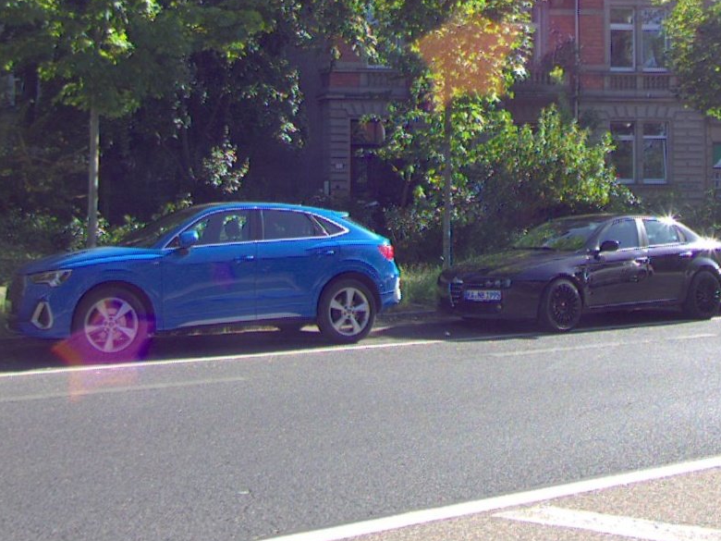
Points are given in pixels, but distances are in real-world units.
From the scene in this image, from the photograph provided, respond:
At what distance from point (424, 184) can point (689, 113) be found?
1729 cm

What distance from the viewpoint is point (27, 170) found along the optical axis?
640 inches

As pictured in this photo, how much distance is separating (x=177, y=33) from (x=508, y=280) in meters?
5.03

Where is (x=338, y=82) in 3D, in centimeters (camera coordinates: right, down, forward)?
(-74, -617, 3067)

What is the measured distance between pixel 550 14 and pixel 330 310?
23829 mm

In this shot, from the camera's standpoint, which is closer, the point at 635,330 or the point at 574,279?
the point at 635,330

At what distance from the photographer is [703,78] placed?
18.6m

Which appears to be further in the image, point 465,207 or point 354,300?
point 465,207

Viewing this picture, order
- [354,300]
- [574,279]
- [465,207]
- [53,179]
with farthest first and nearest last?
[465,207] → [53,179] → [574,279] → [354,300]

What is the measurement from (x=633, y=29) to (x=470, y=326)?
24.5 metres

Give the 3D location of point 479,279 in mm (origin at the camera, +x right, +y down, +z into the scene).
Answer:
(1465, 92, 11423)

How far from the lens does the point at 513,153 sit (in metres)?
19.8

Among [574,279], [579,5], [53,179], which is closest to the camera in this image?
[574,279]

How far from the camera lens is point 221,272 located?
9.67 m

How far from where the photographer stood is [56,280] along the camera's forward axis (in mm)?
8865

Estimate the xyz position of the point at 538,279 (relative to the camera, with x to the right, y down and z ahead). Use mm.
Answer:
(2179, 99, 11329)

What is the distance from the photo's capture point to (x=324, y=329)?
10019 millimetres

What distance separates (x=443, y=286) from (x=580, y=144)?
934 cm

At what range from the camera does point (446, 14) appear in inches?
523

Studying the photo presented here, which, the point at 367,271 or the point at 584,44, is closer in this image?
the point at 367,271

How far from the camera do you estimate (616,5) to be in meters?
32.8

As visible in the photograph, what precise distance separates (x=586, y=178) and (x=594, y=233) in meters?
9.99

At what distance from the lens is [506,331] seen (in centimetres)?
1007
